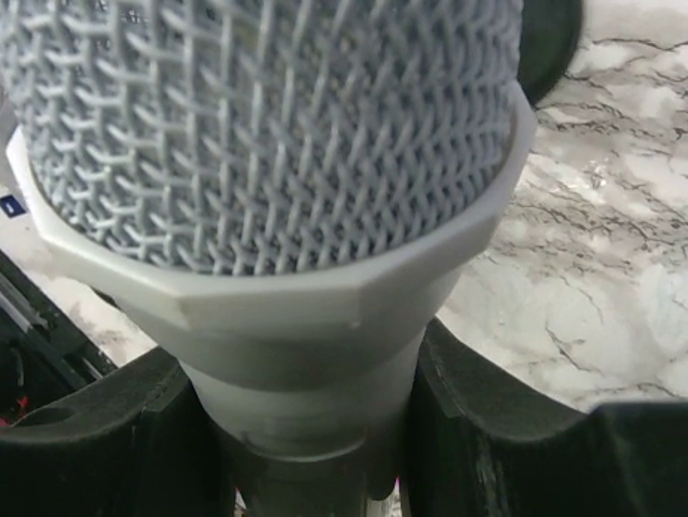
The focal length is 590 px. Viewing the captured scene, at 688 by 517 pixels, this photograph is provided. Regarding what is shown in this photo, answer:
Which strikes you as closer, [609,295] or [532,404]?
[532,404]

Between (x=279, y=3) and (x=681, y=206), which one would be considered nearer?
(x=279, y=3)

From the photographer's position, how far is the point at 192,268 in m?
0.065

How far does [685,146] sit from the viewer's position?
27.0 cm

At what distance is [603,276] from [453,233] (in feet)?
0.813

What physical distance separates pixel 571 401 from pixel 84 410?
267 millimetres

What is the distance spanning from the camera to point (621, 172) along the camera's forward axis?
11.19 inches

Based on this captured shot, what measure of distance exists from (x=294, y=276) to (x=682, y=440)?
0.134ft

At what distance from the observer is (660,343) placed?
0.274 m

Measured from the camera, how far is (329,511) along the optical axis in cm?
11.6

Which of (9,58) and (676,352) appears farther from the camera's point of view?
(676,352)

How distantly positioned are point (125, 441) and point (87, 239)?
2.3cm

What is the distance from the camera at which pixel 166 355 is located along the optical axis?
100 mm

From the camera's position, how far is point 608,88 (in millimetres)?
289

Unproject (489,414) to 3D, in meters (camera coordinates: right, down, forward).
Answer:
(0.018, 0.019, 0.073)

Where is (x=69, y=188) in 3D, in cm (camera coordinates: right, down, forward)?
(-3.1, -0.8, 6.5)

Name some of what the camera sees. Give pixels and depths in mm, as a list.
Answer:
- silver microphone [252, 60]: 52 mm

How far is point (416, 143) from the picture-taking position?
0.061m
